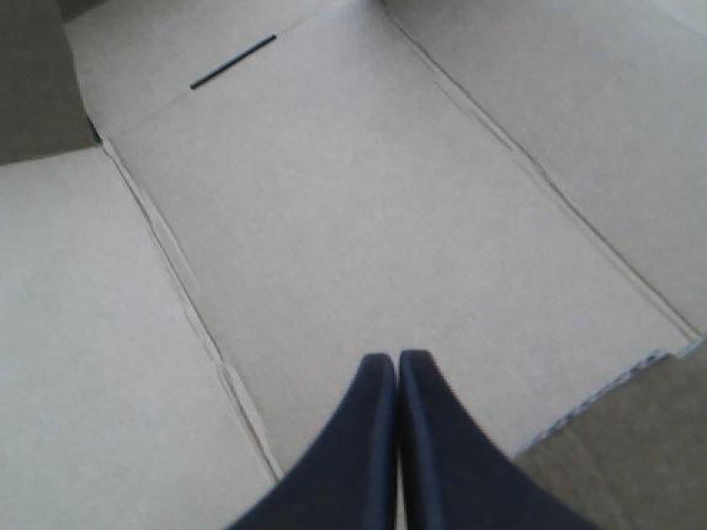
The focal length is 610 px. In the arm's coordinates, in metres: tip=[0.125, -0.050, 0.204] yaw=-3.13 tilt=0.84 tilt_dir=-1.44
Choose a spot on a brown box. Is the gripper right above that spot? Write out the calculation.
Brown box: at (371, 194)
Where the gripper would land: (444, 474)
Error right in the picture ≈ -0.027 m
Error up in the picture ≈ 0.132 m
Picture right, in the arm's axes = (cos(yaw), sin(yaw)) = (cos(-3.13), sin(-3.13)) = (-1.000, -0.012)
Picture up, in the arm's axes = (-sin(yaw), cos(yaw)) = (0.012, -1.000)
Move = error right · picture right + error up · picture up = -0.027 · (-1.000, -0.012) + 0.132 · (0.012, -1.000) = (0.029, -0.132) m
Goal = tip + move = (0.125, -0.050) + (0.029, -0.132) = (0.154, -0.182) m
Length of the move = √(0.029² + (-0.132)²) = 0.135 m
Lined up (within 0.02 m)? 0.135 ≥ 0.02, so no
